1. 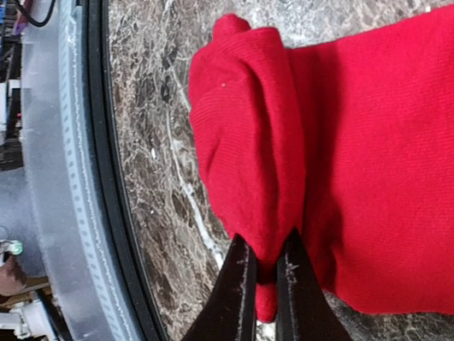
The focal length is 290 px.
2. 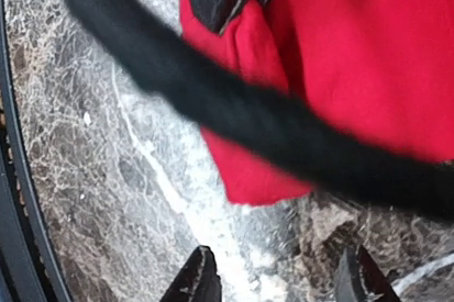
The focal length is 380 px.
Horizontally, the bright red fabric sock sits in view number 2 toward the right.
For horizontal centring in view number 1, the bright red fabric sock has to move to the left.
